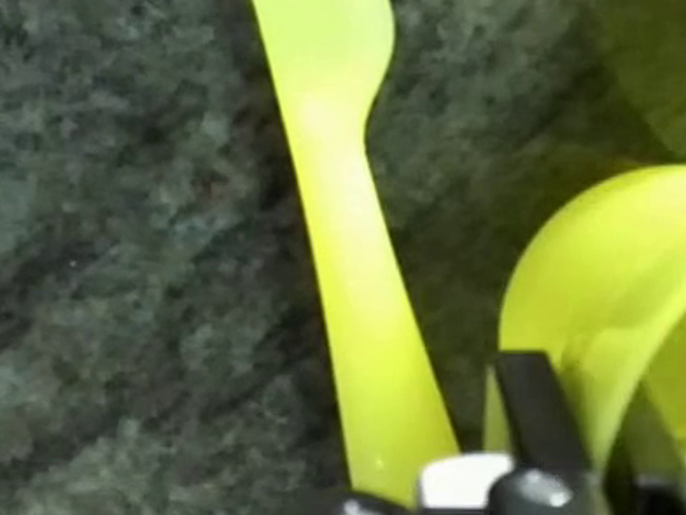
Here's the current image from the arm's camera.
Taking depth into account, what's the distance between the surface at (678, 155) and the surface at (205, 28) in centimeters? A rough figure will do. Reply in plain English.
My estimate is 9 centimetres.

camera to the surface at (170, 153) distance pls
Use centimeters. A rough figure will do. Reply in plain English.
Its depth is about 23 centimetres.

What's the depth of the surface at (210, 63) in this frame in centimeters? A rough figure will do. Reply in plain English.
22 centimetres or so.

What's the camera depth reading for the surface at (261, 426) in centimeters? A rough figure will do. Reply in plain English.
It's about 23 centimetres away.

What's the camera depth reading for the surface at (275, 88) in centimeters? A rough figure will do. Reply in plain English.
It's 22 centimetres away.

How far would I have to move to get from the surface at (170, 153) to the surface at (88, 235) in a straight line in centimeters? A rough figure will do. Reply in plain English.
About 2 centimetres.

